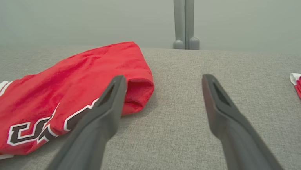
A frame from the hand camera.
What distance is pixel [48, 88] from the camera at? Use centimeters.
24.7 cm.
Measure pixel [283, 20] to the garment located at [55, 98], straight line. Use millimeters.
671 mm.
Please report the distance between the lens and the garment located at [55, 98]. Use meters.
0.238 m.
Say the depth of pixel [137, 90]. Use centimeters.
23.5 cm.
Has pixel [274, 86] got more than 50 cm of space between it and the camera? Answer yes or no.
No.
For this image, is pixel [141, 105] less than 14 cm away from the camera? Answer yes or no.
No.
